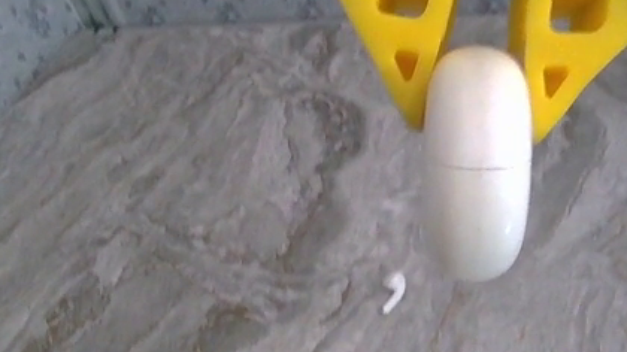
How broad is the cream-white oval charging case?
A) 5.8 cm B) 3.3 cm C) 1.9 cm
C)
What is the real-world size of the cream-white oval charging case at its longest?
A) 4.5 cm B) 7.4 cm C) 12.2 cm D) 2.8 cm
A)
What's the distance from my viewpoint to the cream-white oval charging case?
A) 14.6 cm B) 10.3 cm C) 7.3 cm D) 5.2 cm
B)
